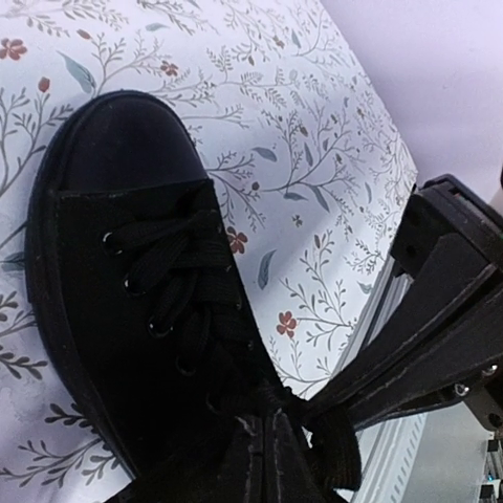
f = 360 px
> The black canvas shoe @ (144, 314) is the target. Which way does the floral cloth @ (306, 157) have to move in the image to reach it, right or left?
left
> Measured from the camera, is the floral cloth @ (306, 157) closer or farther than the black canvas shoe @ (144, 314)?
farther
> Quick one: down or up in the image to get the gripper clear of the floral cloth @ (306, 157)?
down
